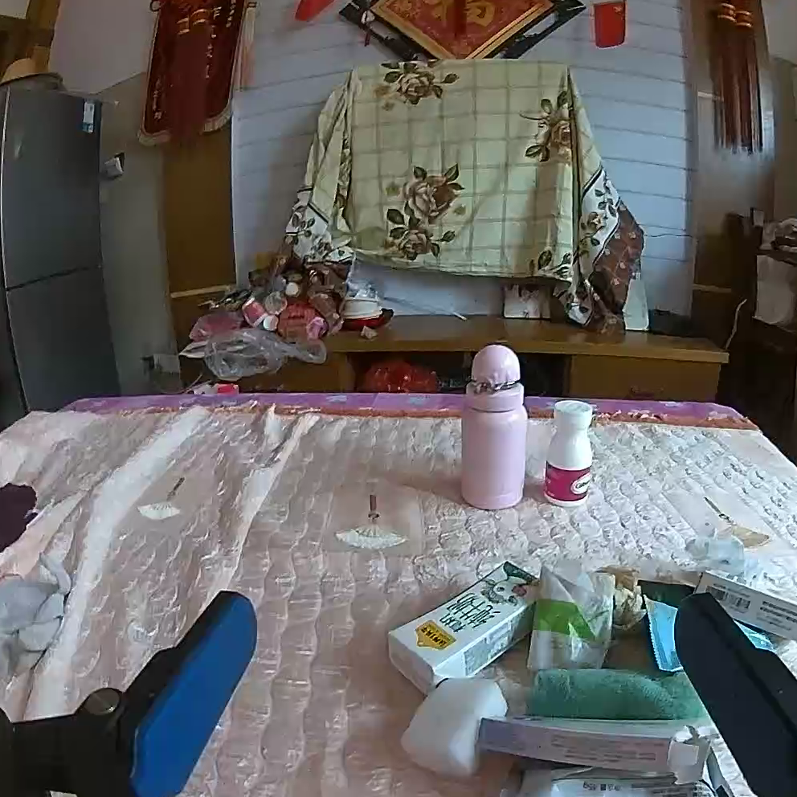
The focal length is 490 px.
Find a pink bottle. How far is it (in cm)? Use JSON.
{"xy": [492, 431], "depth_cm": 48.4}
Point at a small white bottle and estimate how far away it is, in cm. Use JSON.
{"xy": [569, 455], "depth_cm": 50.3}
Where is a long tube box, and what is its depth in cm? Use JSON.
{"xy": [575, 740], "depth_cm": 21.4}
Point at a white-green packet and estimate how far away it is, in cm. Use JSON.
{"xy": [569, 615], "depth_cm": 31.9}
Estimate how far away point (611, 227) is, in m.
1.427
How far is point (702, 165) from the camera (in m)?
1.436
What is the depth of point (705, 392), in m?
1.486
